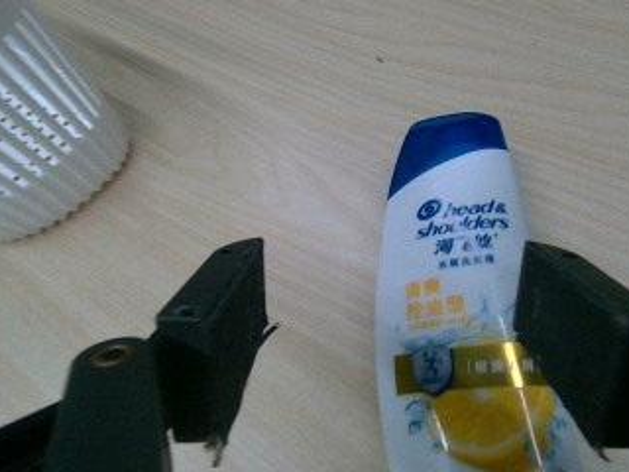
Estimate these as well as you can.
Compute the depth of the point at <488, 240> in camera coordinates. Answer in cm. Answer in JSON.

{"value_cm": 14}

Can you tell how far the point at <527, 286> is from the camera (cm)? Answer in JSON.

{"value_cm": 9}

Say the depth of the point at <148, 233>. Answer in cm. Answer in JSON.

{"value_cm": 22}

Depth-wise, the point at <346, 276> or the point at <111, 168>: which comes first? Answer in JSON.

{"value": "point at <346, 276>"}

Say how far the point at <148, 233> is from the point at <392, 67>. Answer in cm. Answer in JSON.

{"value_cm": 16}

